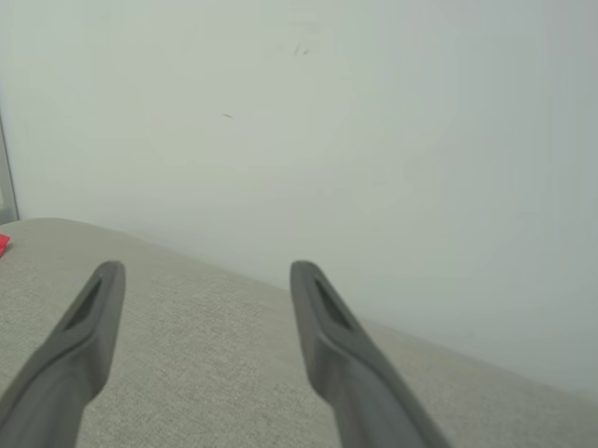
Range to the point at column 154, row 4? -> Roughly 62.5 cm from the viewpoint.
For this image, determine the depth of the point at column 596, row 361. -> Depth: 53.2 cm.
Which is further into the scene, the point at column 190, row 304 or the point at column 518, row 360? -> That's the point at column 518, row 360.
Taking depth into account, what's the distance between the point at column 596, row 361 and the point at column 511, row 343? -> They're about 8.3 cm apart.
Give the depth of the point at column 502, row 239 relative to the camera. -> I'd estimate 53.6 cm.
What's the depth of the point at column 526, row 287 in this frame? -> 54.0 cm, roughly.
